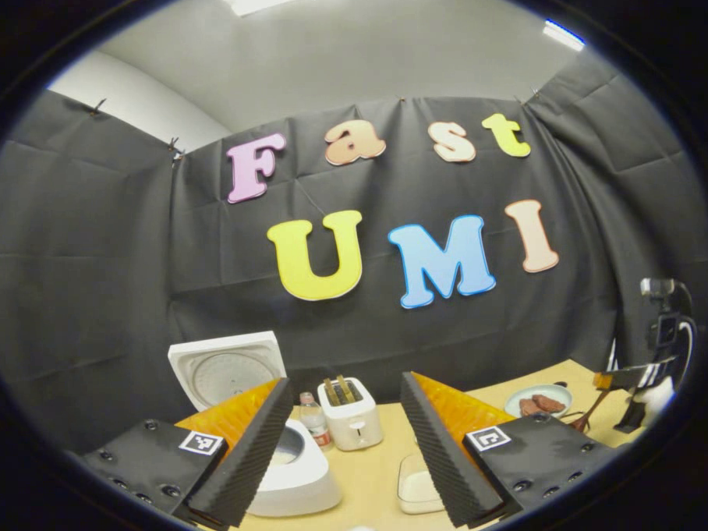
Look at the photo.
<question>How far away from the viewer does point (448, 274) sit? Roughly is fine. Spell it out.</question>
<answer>Eighty-three centimetres.</answer>
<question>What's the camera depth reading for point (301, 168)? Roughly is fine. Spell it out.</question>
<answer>Ninety-five centimetres.</answer>
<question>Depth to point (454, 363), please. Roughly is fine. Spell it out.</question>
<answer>Eighty centimetres.</answer>
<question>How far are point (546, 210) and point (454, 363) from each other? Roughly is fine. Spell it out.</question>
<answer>Seventy-seven centimetres.</answer>
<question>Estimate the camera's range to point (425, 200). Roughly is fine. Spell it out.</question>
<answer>Eighty-six centimetres.</answer>
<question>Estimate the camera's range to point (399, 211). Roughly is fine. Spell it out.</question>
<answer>Eighty-seven centimetres.</answer>
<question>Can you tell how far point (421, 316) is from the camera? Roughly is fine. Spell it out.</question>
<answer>Eighty-three centimetres.</answer>
